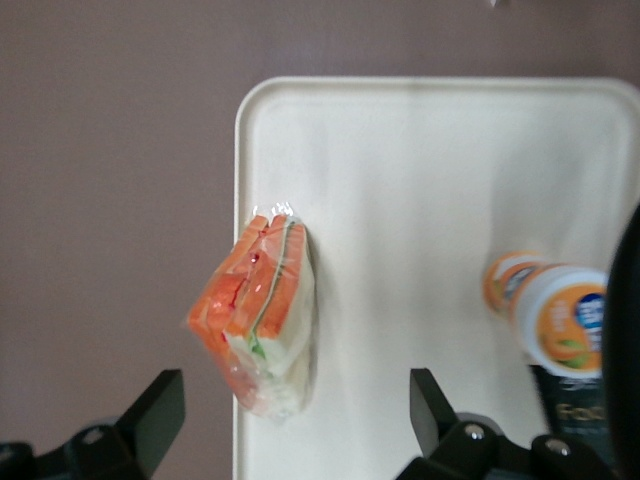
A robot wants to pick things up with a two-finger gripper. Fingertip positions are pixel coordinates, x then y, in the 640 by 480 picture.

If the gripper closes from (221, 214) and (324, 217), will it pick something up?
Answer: No

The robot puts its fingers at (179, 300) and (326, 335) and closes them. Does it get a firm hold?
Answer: Yes

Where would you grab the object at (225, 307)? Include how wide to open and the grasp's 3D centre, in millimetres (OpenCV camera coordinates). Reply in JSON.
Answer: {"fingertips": [[176, 302], [329, 347]], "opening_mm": 89, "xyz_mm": [-40, 46, 213]}

